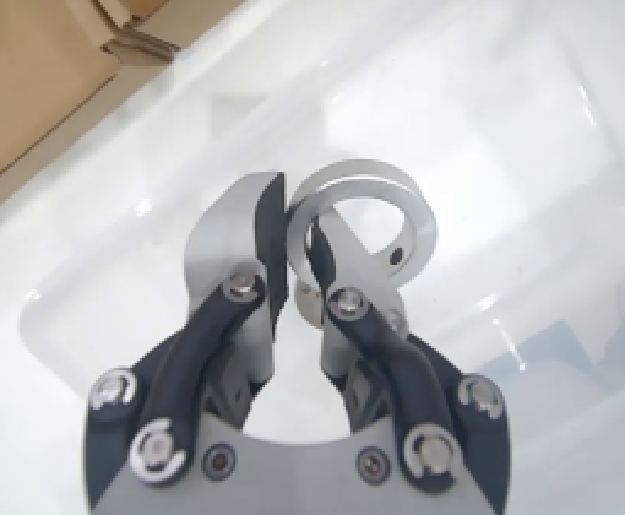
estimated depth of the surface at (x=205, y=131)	20.4 cm.
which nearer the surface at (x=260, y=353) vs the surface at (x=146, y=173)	The surface at (x=260, y=353).
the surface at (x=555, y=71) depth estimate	19.4 cm.
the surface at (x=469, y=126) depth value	20.5 cm.
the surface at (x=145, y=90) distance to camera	19.4 cm.
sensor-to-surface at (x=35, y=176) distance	21.2 cm.
